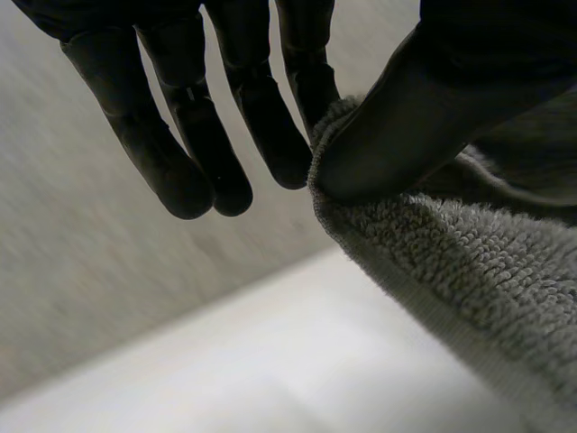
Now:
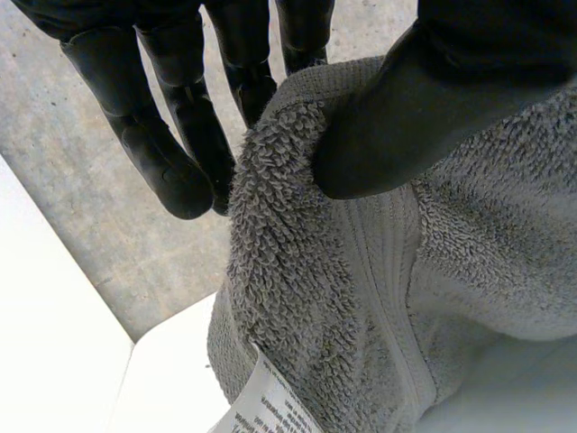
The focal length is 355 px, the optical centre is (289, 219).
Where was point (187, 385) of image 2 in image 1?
out of view
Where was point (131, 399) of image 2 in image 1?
out of view
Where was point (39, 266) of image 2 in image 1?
out of view
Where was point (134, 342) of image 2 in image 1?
out of view
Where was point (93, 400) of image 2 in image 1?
out of view
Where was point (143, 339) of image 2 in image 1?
out of view
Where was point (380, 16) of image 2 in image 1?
hidden
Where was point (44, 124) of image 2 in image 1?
out of view
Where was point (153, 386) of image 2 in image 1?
out of view
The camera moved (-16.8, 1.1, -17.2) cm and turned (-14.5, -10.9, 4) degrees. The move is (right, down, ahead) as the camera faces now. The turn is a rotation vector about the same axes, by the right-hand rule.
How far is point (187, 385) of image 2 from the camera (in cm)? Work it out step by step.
Same point in image 1: out of view, so can't triangulate
Depth by eye ≈ 50.9 cm
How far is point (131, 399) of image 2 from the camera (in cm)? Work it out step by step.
Same point in image 1: out of view, so can't triangulate
Depth by eye ≈ 54.0 cm
